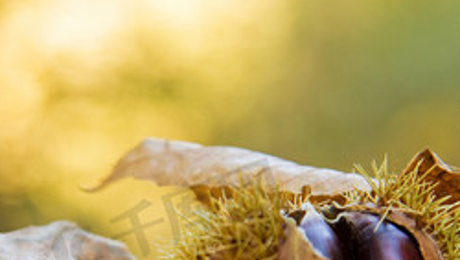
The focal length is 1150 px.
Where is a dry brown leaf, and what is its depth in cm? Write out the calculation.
Pixel: (225, 168)
Edges: (120, 159), (365, 181)
Apparent size = √((365 - 120)² + (181 - 159)²) = 246 px
Physical size ≈ 6.1 cm
Depth = focal length × physical size / apparent size = 1150 × 6.1 / 246 = 28.5 cm
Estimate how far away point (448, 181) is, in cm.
25.1
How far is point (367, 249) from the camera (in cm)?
22.3
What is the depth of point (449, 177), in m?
0.25
